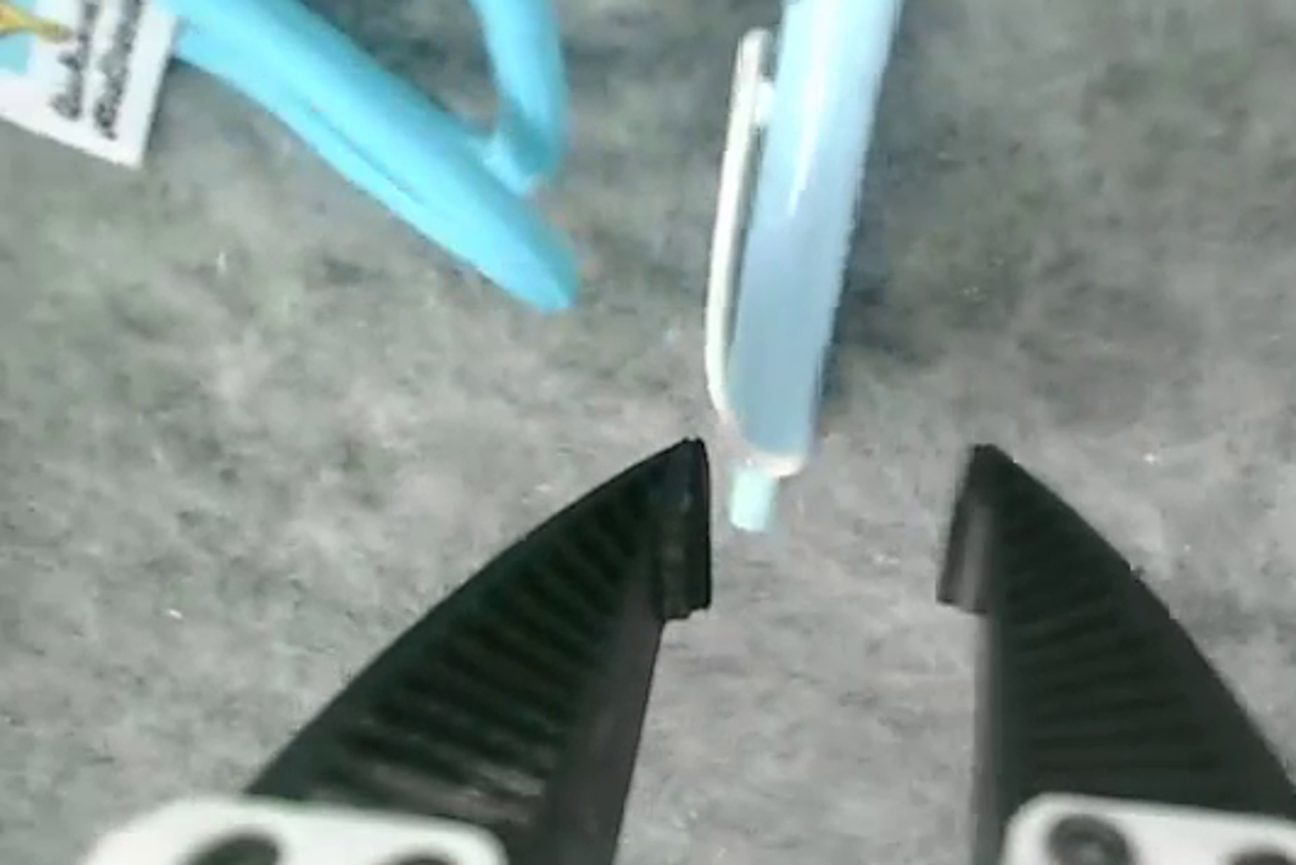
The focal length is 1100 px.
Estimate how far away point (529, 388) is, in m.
0.135
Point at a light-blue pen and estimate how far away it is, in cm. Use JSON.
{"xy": [819, 91], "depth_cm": 11.2}
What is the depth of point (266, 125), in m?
0.119
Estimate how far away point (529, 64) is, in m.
0.092
